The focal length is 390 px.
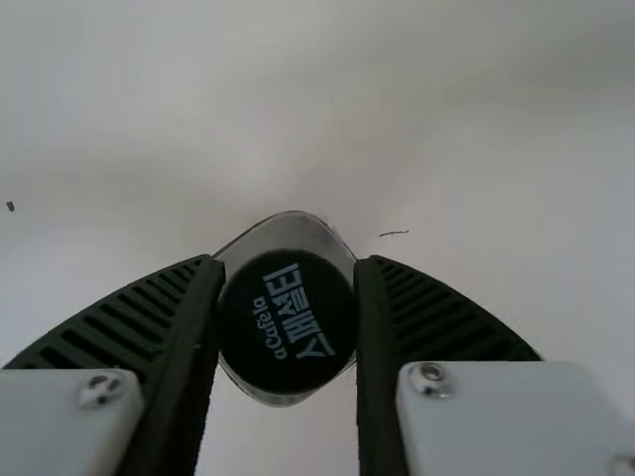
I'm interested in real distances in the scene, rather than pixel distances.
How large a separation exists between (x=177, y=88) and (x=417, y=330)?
244 mm

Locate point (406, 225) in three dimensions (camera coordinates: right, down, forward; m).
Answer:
(0.063, -0.004, 0.276)

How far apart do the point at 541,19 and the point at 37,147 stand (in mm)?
380

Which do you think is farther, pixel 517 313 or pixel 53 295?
pixel 517 313

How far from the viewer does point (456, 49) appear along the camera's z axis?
291mm

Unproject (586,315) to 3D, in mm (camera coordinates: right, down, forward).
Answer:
(201, 63, 287)

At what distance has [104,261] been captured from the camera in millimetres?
250

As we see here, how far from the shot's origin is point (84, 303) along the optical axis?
24.7 centimetres

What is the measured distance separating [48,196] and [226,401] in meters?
0.177

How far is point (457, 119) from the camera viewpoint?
28.6 centimetres

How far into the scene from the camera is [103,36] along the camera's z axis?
261 millimetres

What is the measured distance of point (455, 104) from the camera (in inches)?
11.30

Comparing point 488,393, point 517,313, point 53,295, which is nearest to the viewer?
point 488,393

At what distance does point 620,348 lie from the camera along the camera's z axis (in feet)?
0.944

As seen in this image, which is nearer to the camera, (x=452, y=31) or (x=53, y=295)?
(x=53, y=295)

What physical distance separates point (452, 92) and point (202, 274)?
0.818 ft

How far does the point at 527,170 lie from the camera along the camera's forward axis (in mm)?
290

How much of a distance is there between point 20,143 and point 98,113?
52 mm

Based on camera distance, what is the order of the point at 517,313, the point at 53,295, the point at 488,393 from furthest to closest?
the point at 517,313, the point at 53,295, the point at 488,393

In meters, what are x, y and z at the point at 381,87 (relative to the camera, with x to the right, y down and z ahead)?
(0.047, -0.105, 0.281)

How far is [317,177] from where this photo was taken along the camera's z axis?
0.888ft

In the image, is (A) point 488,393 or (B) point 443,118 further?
(B) point 443,118

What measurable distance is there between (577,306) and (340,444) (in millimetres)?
201
